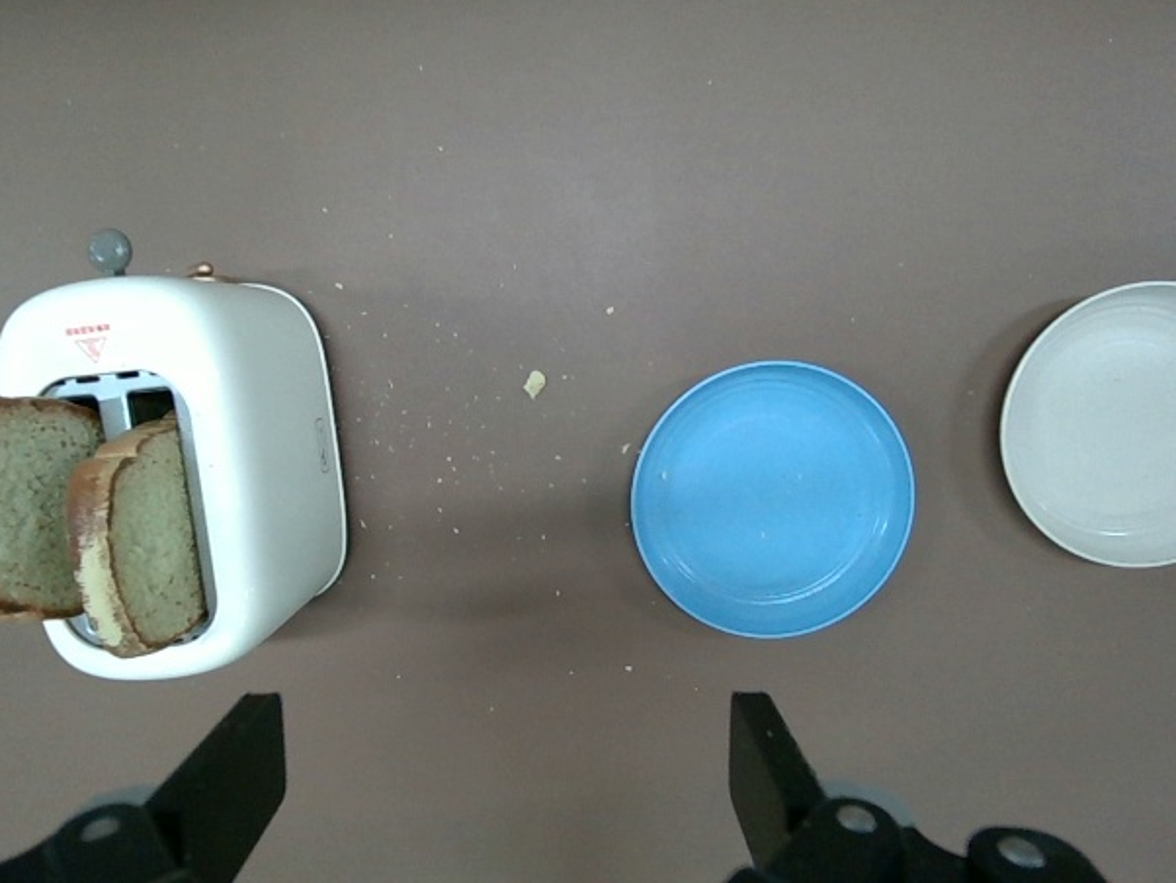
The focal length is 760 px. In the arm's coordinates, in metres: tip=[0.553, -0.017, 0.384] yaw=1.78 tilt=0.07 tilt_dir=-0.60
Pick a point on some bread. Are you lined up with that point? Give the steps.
Bread: at (0, 454)
Spot straight below the gripper: (570, 434)
Offset right in the image: about -0.252 m
Offset up in the image: about 0.028 m (measured parallel to the ground, though from here the point appears below the landing spot)
Image right, in the arm's axes = (cos(yaw), sin(yaw)) = (cos(1.78), sin(1.78)) = (-0.208, 0.978)
Image up, in the arm's axes = (-sin(yaw), cos(yaw)) = (-0.978, -0.208)
Move = offset right * image right + offset up * image up = -0.252 * (-0.208, 0.978) + 0.028 * (-0.978, -0.208) = (0.025, -0.252) m
New position = tip + move = (0.553, -0.017) + (0.025, -0.252) = (0.578, -0.269) m
Length of the move = sqrt(0.025^2 + (-0.252)^2) = 0.253 m
Lined up (within 0.02 m)? 0.253 >= 0.02, so no
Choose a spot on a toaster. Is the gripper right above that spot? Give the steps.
Toaster: at (213, 350)
Spot straight below the gripper: (570, 434)
Offset right in the image: about -0.183 m
Offset up in the image: about 0.072 m
Image right, in the arm's axes = (cos(yaw), sin(yaw)) = (cos(1.78), sin(1.78)) = (-0.208, 0.978)
Image up, in the arm's axes = (-sin(yaw), cos(yaw)) = (-0.978, -0.208)
Move = offset right * image right + offset up * image up = -0.183 * (-0.208, 0.978) + 0.072 * (-0.978, -0.208) = (-0.032, -0.194) m
New position = tip + move = (0.553, -0.017) + (-0.032, -0.194) = (0.521, -0.211) m
Length of the move = sqrt((-0.032)^2 + (-0.194)^2) = 0.197 m
Lined up (within 0.02 m)? 0.197 >= 0.02, so no
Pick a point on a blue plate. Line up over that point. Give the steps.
Blue plate: at (774, 481)
Spot straight below the gripper: (570, 434)
Offset right in the image: about 0.148 m
Offset up in the image: about -0.035 m
Image right, in the arm's axes = (cos(yaw), sin(yaw)) = (cos(1.78), sin(1.78)) = (-0.208, 0.978)
Image up, in the arm's axes = (-sin(yaw), cos(yaw)) = (-0.978, -0.208)
Move = offset right * image right + offset up * image up = 0.148 * (-0.208, 0.978) + (-0.035) * (-0.978, -0.208) = (0.003, 0.152) m
New position = tip + move = (0.553, -0.017) + (0.003, 0.152) = (0.556, 0.135) m
Length of the move = sqrt(0.003^2 + 0.152^2) = 0.152 m
Lined up before moving (within 0.02 m)? 0.152 >= 0.02, so no
